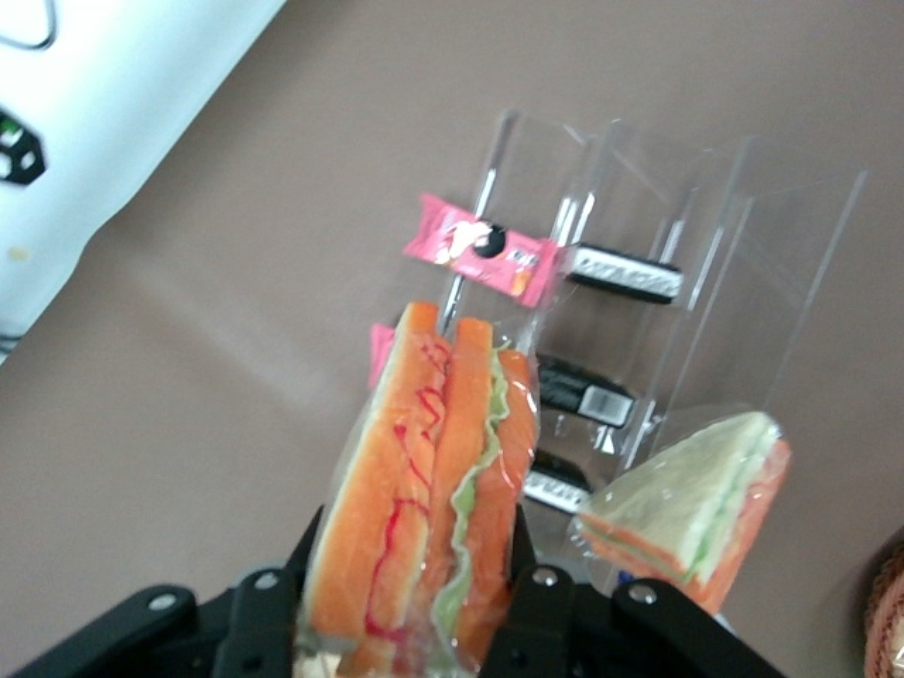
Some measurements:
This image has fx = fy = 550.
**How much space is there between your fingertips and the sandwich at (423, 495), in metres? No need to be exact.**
0.03 m from the fingertips.

